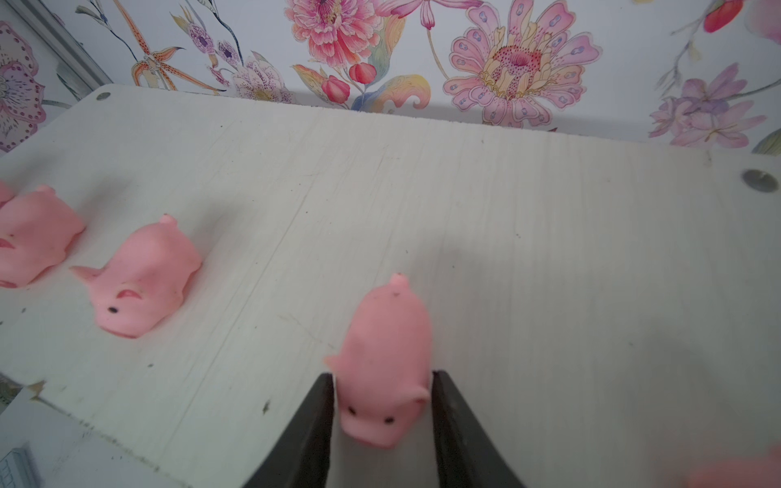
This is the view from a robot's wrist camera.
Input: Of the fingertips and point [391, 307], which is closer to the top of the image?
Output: point [391, 307]
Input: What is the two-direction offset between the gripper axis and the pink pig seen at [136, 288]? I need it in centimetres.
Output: left: 9.6 centimetres, up: 2.3 centimetres
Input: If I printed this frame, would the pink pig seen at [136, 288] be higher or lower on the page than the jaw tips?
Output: higher
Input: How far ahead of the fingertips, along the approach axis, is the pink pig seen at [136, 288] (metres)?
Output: around 0.022 metres
